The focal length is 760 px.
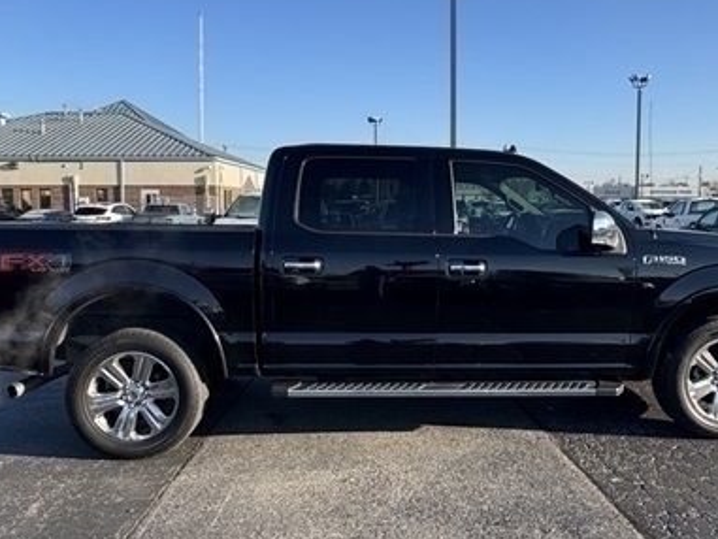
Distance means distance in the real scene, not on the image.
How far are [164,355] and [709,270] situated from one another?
12.2 feet

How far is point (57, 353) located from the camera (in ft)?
17.1

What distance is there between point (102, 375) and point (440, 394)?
86.7 inches

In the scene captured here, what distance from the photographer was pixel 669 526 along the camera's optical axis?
3839 mm

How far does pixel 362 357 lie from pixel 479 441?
1.01m

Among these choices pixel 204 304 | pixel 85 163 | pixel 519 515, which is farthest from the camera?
pixel 85 163

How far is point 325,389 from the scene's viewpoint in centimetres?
504

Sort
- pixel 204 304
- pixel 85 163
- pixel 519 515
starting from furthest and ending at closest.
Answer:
pixel 85 163, pixel 204 304, pixel 519 515

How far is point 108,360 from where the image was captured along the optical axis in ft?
16.6

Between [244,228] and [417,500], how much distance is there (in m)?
2.12

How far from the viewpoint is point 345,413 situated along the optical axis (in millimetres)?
5967

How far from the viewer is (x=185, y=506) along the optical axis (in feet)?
14.1

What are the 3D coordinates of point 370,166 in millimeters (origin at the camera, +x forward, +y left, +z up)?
(5238, -83, 710)

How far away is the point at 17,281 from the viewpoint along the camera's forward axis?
16.8ft

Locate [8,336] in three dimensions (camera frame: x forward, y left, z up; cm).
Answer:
(513, 227, -43)

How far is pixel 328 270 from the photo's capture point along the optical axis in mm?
5005

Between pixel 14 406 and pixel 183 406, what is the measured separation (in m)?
2.16

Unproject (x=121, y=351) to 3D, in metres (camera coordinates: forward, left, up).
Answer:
(5.05, 1.53, -0.53)

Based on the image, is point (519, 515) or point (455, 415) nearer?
point (519, 515)

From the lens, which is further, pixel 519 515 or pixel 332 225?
pixel 332 225

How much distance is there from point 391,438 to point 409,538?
153 centimetres

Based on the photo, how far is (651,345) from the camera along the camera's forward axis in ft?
16.9
